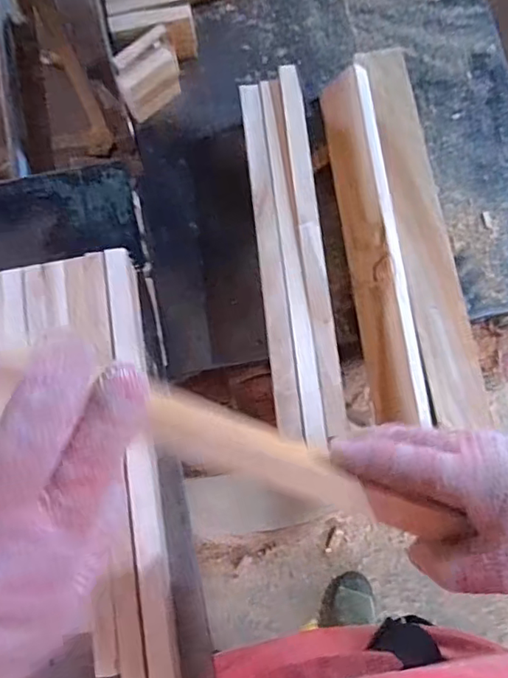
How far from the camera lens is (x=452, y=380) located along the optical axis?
492 millimetres

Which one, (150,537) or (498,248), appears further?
(498,248)

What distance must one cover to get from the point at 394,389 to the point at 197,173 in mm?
310

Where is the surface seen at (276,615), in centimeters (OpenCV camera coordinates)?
(5.2, 66.1, 123.8)

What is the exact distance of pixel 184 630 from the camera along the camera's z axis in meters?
0.467

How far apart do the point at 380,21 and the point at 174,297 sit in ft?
1.317

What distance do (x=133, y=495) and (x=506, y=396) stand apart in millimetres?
1185

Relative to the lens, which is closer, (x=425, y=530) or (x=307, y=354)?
(x=425, y=530)

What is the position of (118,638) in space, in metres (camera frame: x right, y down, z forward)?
(-0.110, 0.243, 0.421)

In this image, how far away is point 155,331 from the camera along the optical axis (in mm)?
559

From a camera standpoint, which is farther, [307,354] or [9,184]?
[9,184]

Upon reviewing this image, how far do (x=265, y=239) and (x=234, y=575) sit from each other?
971 millimetres

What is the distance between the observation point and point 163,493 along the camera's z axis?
0.505 meters

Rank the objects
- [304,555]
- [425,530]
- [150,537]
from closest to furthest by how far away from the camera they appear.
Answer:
[425,530] → [150,537] → [304,555]

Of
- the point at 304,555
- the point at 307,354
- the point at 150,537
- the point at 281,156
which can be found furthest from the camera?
the point at 304,555

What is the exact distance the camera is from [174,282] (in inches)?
22.53

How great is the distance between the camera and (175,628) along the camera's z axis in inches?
18.25

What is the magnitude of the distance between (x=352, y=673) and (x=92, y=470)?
1.722 feet

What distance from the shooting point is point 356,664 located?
1.934 feet

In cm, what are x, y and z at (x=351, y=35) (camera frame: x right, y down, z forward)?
(11.1, -33.7, 66.6)

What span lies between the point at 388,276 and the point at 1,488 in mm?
402

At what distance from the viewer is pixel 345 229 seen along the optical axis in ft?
1.851

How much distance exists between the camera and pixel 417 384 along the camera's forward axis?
49.1cm
